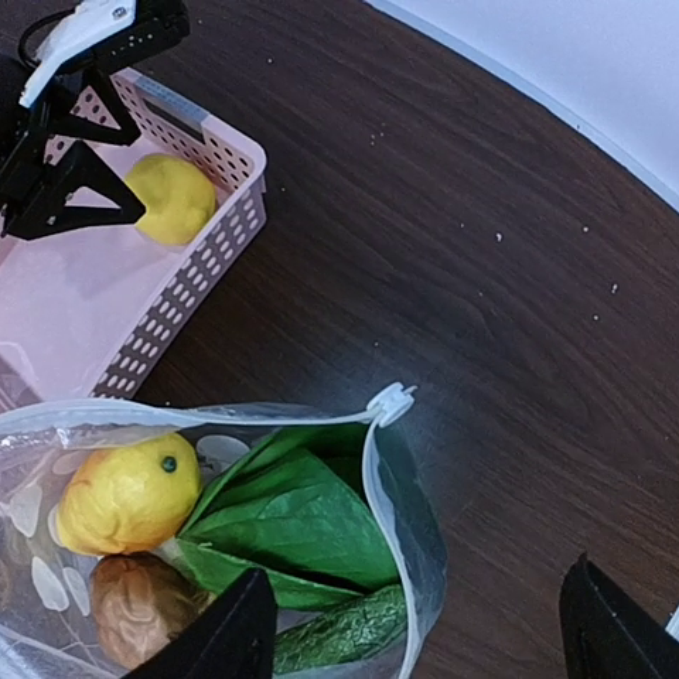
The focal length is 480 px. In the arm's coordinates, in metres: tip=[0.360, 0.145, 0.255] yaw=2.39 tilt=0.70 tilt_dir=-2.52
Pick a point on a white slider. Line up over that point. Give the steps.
White slider: pixel (391, 405)
Where the gripper would land: (393, 554)
Error right in the picture ~ 0.002 m
Error up in the picture ~ 0.049 m
Picture right, in the arm's axes = (cos(yaw), sin(yaw)) = (cos(2.39), sin(2.39)) = (-0.731, 0.683)
Picture up, in the arm's axes = (-sin(yaw), cos(yaw)) = (-0.683, -0.731)
Move = error right * picture right + error up * picture up = 0.002 * (-0.731, 0.683) + 0.049 * (-0.683, -0.731) = (-0.035, -0.034) m
Target = tip + move = (0.360, 0.145) + (-0.035, -0.034) = (0.325, 0.111) m
Distance to move = sqrt((-0.035)**2 + (-0.034)**2) = 0.049 m
Lined up to begin with (within 0.02 m)? 0.049 >= 0.02, so no
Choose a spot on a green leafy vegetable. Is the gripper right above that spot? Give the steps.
Green leafy vegetable: pixel (292, 517)
Where the gripper would land: (393, 554)
Error right in the picture ~ -0.035 m
Error up in the picture ~ 0.008 m
Picture right, in the arm's axes = (cos(yaw), sin(yaw)) = (cos(2.39), sin(2.39)) = (-0.731, 0.683)
Picture up, in the arm's axes = (-sin(yaw), cos(yaw)) = (-0.683, -0.731)
Move = error right * picture right + error up * picture up = -0.035 * (-0.731, 0.683) + 0.008 * (-0.683, -0.731) = (0.020, -0.030) m
Target = tip + move = (0.360, 0.145) + (0.020, -0.030) = (0.380, 0.115) m
Distance to move = sqrt(0.020**2 + (-0.030)**2) = 0.036 m
Lined up (within 0.02 m)? 0.036 >= 0.02, so no
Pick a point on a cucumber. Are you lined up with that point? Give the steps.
Cucumber: pixel (343, 631)
Where the gripper would land: (393, 554)
Error right in the picture ~ -0.017 m
Error up in the picture ~ -0.033 m
Picture right, in the arm's axes = (cos(yaw), sin(yaw)) = (cos(2.39), sin(2.39)) = (-0.731, 0.683)
Picture up, in the arm's axes = (-sin(yaw), cos(yaw)) = (-0.683, -0.731)
Move = error right * picture right + error up * picture up = -0.017 * (-0.731, 0.683) + (-0.033) * (-0.683, -0.731) = (0.035, 0.013) m
Target = tip + move = (0.360, 0.145) + (0.035, 0.013) = (0.395, 0.158) m
Distance to move = sqrt(0.035**2 + 0.013**2) = 0.037 m
Lined up (within 0.02 m)? 0.037 >= 0.02, so no
